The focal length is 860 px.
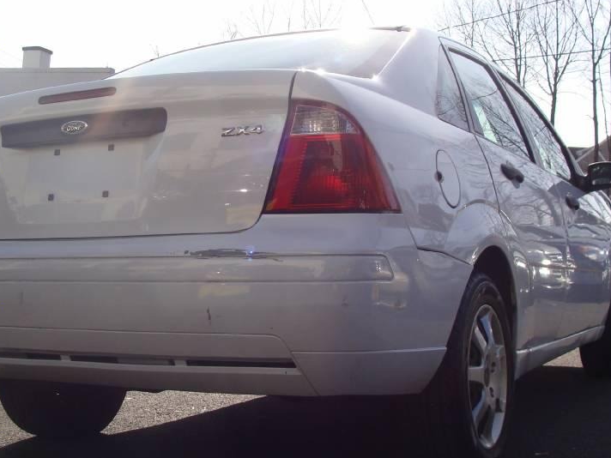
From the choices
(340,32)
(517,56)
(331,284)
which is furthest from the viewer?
(517,56)

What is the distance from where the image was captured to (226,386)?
248 cm

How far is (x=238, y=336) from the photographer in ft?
7.71

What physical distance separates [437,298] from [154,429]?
1.84 m

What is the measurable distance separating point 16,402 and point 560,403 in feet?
9.02

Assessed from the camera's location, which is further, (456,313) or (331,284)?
(456,313)

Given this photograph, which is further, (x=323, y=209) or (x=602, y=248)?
(x=602, y=248)

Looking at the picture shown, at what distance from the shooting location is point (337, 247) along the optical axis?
2.30 metres

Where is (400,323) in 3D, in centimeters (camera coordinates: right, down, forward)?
(26, 26, 240)

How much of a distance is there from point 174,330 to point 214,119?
2.06ft

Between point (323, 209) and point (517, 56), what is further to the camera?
point (517, 56)

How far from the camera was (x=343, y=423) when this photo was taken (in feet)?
13.2

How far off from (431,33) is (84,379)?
1866mm

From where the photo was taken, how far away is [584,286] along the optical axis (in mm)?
4357

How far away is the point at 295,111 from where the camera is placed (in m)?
2.47

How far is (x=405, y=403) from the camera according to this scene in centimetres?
275

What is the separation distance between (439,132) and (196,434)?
1763 millimetres

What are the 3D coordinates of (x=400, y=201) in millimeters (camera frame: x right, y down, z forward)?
(266, -79, 2448)

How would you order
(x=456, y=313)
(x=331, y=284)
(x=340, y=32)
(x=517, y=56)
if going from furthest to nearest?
(x=517, y=56) > (x=340, y=32) > (x=456, y=313) > (x=331, y=284)

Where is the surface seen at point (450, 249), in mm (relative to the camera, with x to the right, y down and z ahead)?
(444, 61, 2674)

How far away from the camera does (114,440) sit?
3663 millimetres

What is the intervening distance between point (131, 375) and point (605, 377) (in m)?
3.65

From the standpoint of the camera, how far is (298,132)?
2.45m
